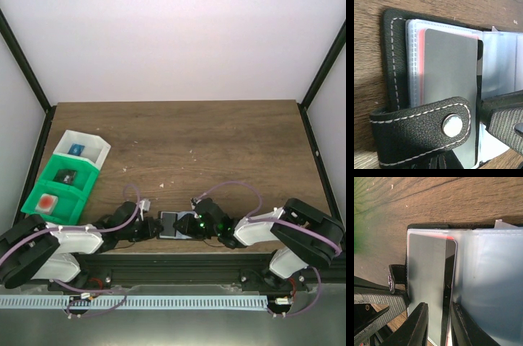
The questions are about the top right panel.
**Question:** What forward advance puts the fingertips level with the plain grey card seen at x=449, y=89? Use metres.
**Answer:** 0.024 metres from the fingertips.

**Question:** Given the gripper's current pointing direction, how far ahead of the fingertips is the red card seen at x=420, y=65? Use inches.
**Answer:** About 0.6 inches.

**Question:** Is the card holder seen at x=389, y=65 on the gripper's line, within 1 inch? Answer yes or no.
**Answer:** no

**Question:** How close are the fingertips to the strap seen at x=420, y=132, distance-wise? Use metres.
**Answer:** About 0.028 metres.

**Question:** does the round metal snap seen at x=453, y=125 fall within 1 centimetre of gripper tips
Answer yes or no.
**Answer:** no

